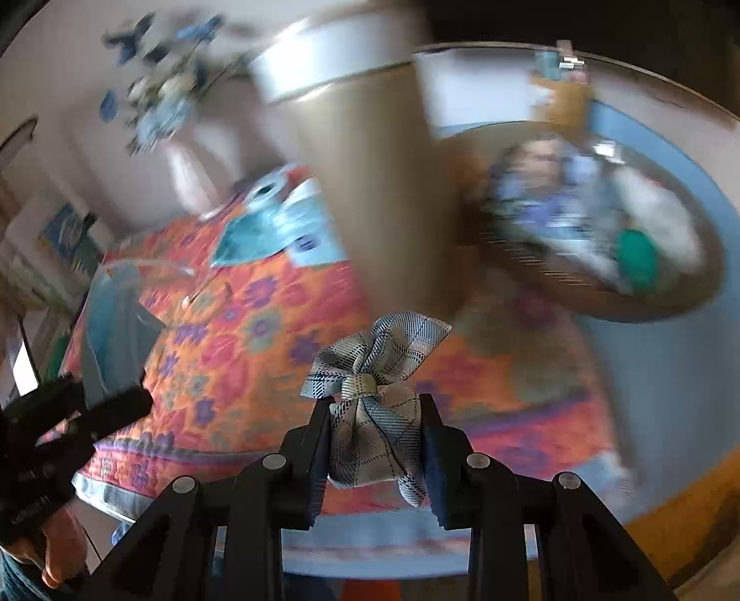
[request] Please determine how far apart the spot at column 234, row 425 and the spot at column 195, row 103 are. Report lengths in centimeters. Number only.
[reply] 45
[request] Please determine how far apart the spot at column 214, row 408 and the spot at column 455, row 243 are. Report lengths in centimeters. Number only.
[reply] 23
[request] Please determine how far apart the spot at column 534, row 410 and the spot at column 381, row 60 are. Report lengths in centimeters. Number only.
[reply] 20
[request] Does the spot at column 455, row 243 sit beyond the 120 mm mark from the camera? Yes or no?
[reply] Yes.
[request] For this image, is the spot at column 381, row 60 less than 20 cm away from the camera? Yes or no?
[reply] Yes.
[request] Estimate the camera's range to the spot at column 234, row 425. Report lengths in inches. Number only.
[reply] 8
